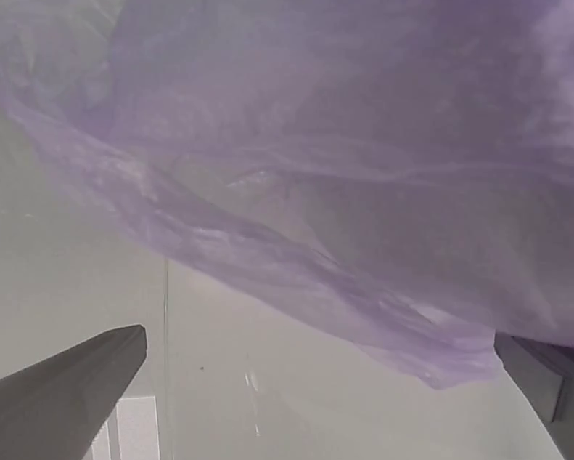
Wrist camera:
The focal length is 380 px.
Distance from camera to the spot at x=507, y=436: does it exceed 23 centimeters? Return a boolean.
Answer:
true
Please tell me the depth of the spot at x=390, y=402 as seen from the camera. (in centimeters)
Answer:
Looks like 32.8 centimeters.
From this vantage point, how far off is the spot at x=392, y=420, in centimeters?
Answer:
I'd say 32.5 centimeters.
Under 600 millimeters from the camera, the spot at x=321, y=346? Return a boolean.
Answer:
true
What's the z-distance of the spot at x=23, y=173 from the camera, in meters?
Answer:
That's 0.225 meters.
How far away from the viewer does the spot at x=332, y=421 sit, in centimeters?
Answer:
The depth is 30.2 centimeters.
